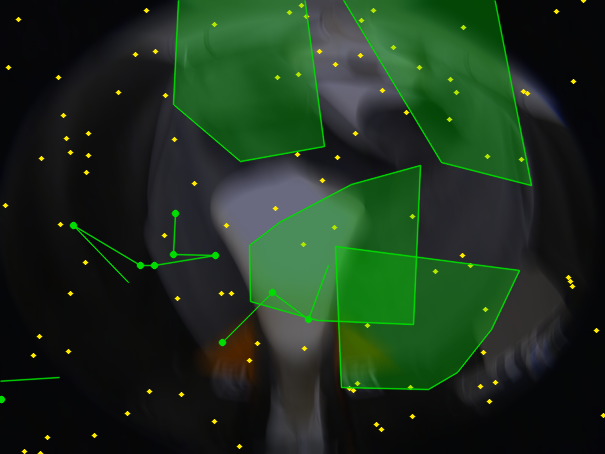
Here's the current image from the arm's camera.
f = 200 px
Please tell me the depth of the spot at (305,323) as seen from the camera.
108 mm.
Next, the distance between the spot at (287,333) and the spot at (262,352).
21 mm.
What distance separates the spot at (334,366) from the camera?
78 mm.
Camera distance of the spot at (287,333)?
107 mm.
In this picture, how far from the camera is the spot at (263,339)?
107 mm.
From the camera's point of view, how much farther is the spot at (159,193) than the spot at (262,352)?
85 mm.
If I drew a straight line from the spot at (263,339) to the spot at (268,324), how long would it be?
13 mm.
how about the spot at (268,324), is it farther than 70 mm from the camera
Yes.
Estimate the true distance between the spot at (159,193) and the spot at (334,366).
234 mm.
